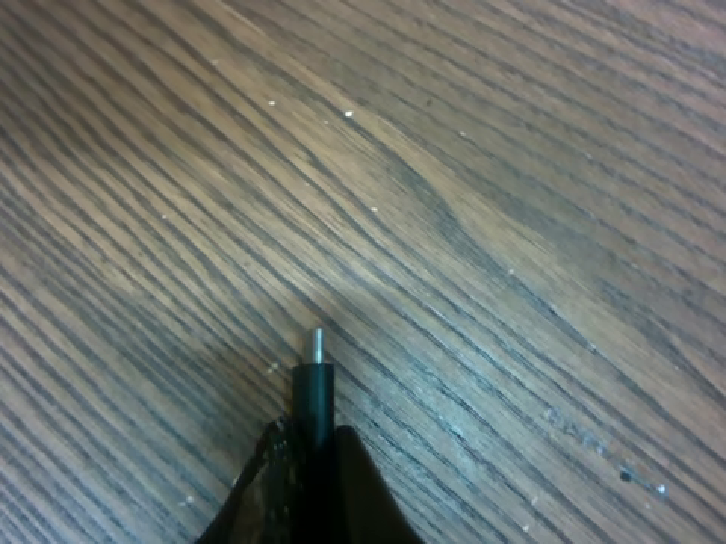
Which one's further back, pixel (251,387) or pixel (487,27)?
Between pixel (251,387) and pixel (487,27), the one lying at greater depth is pixel (487,27).
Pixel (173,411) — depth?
The depth of pixel (173,411) is 9.9 cm.
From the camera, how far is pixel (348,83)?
From the lens, pixel (348,83) is about 12.7 cm away.
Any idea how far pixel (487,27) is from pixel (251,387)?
A string stretched from pixel (487,27) to pixel (251,387) would measure 11.4 cm.
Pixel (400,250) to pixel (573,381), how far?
A string stretched from pixel (400,250) to pixel (573,381) would measure 4.8 cm.
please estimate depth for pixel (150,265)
In camera coordinates, pixel (150,265) has a depth of 10.7 cm.
